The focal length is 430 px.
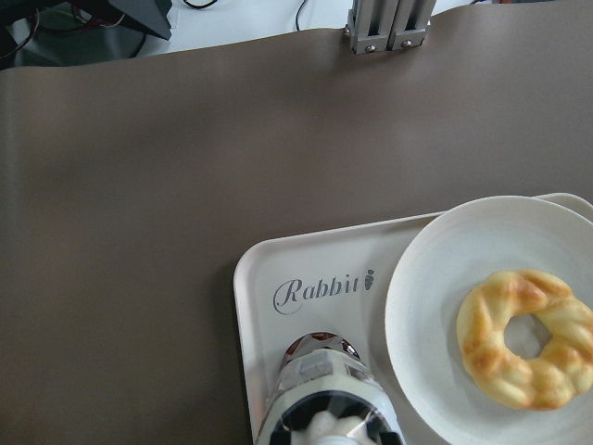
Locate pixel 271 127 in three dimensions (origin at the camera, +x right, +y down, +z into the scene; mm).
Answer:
(-24, -85, 390)

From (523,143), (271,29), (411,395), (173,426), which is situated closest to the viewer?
(411,395)

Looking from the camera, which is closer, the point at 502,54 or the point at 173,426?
the point at 173,426

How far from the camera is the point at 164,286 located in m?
0.370

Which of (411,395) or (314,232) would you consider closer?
(411,395)

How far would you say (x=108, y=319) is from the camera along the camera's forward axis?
367 mm

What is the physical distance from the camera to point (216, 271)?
370 millimetres

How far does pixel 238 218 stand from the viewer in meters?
0.377

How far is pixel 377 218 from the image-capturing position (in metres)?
0.370

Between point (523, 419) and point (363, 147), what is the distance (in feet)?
0.830

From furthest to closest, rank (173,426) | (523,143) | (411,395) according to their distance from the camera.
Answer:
(523,143)
(173,426)
(411,395)

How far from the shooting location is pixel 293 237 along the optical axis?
1.193 ft

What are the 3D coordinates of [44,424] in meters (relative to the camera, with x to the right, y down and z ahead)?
(-0.211, 0.169, 0.354)

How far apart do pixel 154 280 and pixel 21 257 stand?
0.406 ft

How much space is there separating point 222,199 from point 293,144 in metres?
0.081

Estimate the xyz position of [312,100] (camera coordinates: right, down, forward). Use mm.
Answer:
(14, -111, 393)

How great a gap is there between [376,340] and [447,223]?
11.1 centimetres

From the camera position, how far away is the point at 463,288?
0.350 m

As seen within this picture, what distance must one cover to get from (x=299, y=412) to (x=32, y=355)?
28.4 cm

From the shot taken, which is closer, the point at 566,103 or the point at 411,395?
the point at 411,395

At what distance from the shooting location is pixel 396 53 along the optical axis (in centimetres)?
39.7

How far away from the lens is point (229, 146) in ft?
1.276

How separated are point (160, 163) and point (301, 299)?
17.7 centimetres
